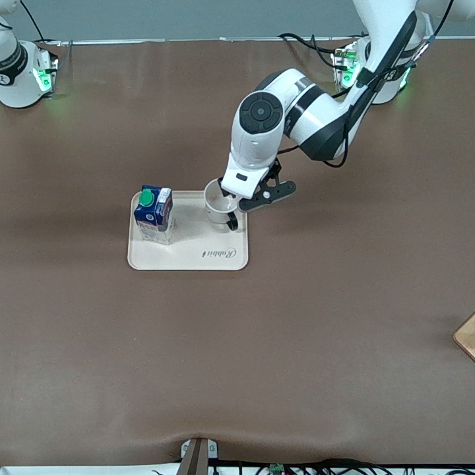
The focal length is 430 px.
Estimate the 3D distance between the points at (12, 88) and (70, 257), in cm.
50.5
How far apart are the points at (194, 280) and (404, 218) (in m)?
0.574
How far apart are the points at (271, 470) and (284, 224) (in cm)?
57.8
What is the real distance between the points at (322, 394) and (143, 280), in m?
0.501
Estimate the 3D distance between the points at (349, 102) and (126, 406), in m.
0.780
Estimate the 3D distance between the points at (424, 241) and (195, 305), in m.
0.609
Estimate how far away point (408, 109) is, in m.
1.249
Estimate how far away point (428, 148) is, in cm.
121.2
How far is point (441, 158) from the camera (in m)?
1.200
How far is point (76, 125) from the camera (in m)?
1.261
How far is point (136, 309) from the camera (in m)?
1.070
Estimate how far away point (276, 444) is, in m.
0.944
